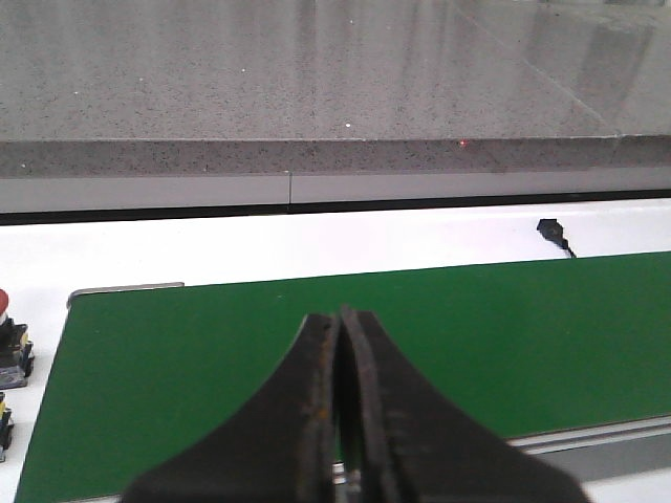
Which way, right or left in the camera's view, would the green conveyor belt at pixel x=556, y=345 move if kicked on the side turned away from the red cap at pixel x=3, y=293?
Answer: left
After rotating this photo by 360 degrees, is the red cap at pixel x=3, y=293 to the right or left of the green conveyor belt at pixel x=556, y=345?
Answer: left
